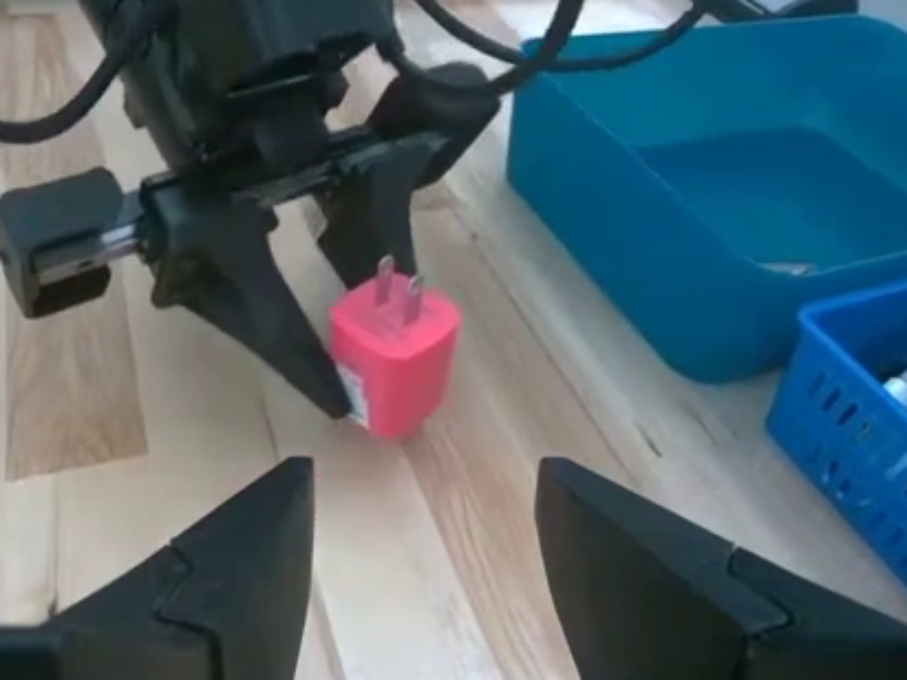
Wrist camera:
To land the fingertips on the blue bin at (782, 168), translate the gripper 24.2 cm to the right, 1.5 cm up and 34.4 cm forward.
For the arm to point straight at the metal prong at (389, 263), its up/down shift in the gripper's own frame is 0.7 cm up.
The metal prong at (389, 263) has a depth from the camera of 21.9 cm.
